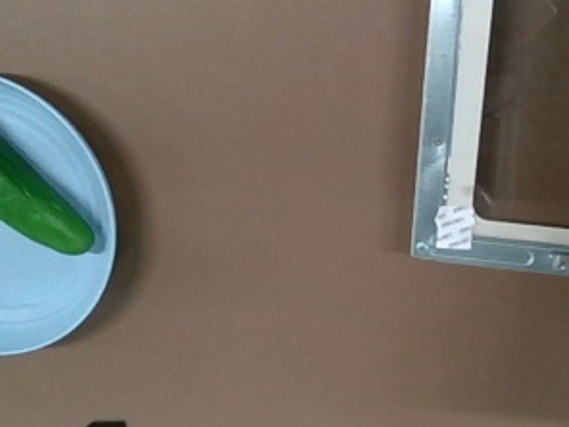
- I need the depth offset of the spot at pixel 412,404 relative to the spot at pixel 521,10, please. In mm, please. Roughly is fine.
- 106 mm
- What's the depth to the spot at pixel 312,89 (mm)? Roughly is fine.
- 536 mm
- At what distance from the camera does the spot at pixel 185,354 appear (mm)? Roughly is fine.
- 625 mm
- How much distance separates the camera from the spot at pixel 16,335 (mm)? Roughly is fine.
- 632 mm
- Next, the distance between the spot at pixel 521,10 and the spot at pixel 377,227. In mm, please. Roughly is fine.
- 190 mm
